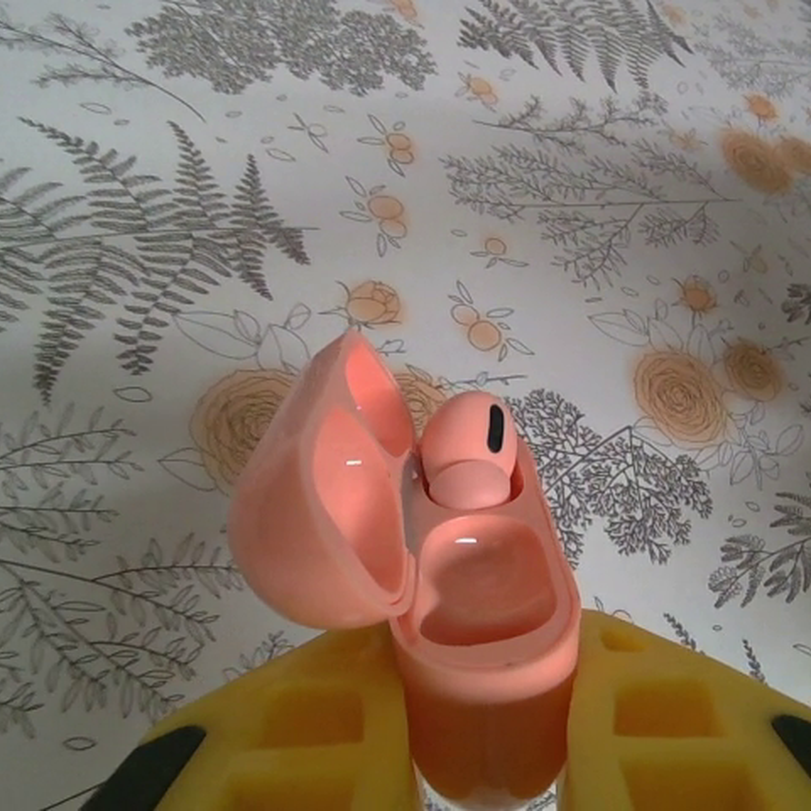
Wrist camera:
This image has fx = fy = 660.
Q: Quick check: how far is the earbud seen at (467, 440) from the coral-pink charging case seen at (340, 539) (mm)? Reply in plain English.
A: A straight line from the earbud seen at (467, 440) to the coral-pink charging case seen at (340, 539) would be 36 millimetres long.
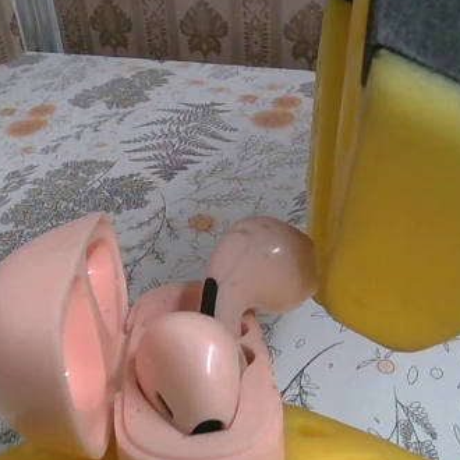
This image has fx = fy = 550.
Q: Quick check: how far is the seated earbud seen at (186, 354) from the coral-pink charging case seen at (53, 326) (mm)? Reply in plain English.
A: A straight line from the seated earbud seen at (186, 354) to the coral-pink charging case seen at (53, 326) would be 16 millimetres long.
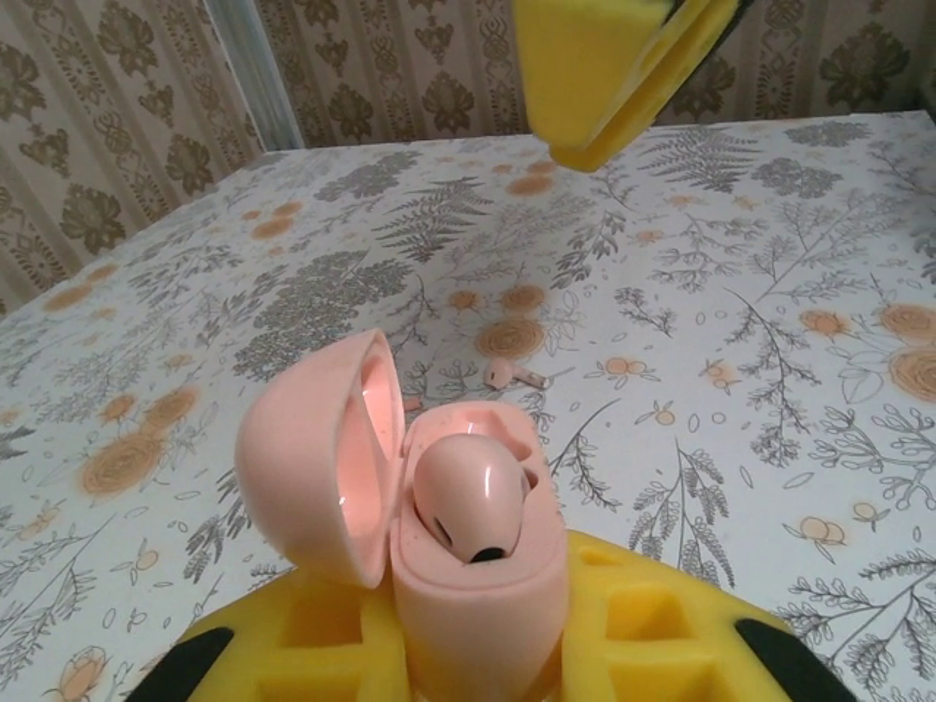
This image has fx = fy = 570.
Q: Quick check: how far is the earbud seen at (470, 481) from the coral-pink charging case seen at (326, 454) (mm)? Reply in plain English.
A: A straight line from the earbud seen at (470, 481) to the coral-pink charging case seen at (326, 454) would be 16 millimetres long.
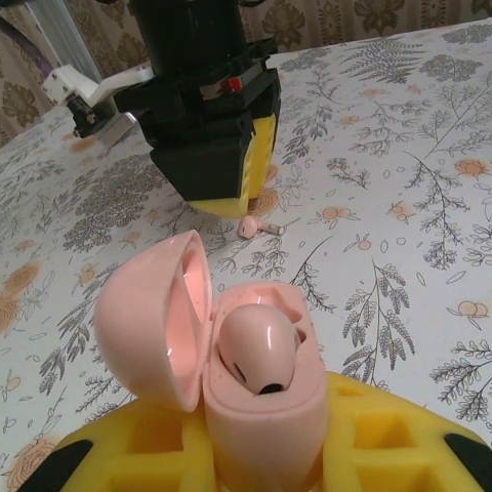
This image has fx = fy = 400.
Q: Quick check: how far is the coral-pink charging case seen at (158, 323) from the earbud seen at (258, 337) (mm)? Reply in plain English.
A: A straight line from the coral-pink charging case seen at (158, 323) to the earbud seen at (258, 337) would be 16 millimetres long.
